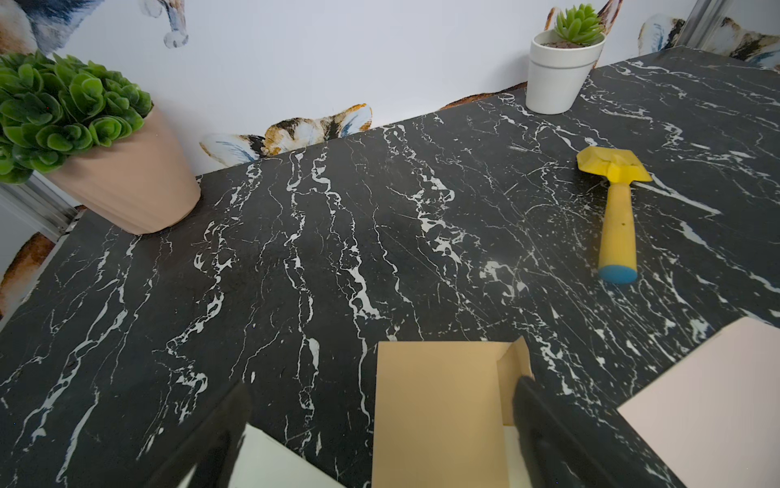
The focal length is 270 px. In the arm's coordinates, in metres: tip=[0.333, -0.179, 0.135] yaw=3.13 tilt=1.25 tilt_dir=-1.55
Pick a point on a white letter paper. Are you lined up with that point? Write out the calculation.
White letter paper: at (274, 465)
Going straight down, the gripper lands at: (400, 454)
Offset right in the picture: about -0.087 m
Offset up in the picture: about -0.004 m
Picture right, in the arm's axes = (cos(yaw), sin(yaw)) = (cos(3.13), sin(3.13)) = (-1.000, 0.012)
Picture up, in the arm's axes = (-sin(yaw), cos(yaw)) = (-0.012, -1.000)
Move = offset right * picture right + offset up * picture up = -0.087 * (-1.000, 0.012) + (-0.004) * (-0.012, -1.000) = (0.087, 0.003) m
Target = tip + move = (0.333, -0.179) + (0.087, 0.003) = (0.420, -0.176) m
Distance to move = sqrt(0.087^2 + 0.003^2) = 0.087 m
Lined up (within 0.02 m)? 0.087 >= 0.02, so no
